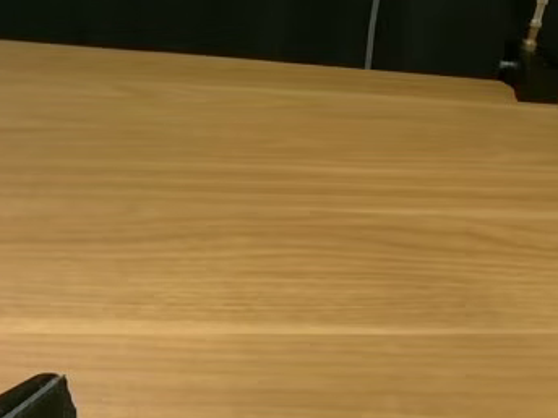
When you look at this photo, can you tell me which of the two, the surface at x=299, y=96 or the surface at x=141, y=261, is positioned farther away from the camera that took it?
surface at x=299, y=96
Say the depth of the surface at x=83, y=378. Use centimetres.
28.8
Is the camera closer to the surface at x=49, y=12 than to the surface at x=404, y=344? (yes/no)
No.
